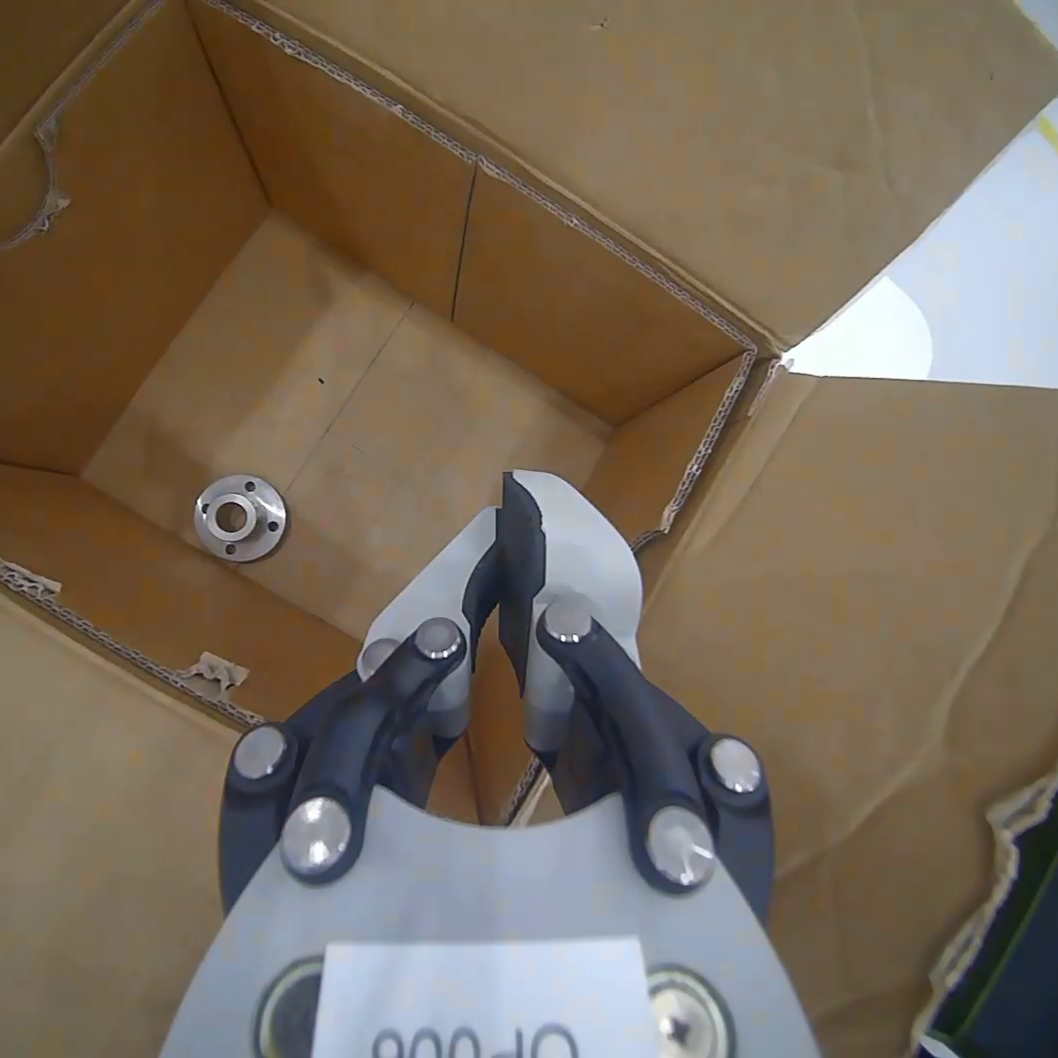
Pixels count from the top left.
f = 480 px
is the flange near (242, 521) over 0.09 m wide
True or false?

False.

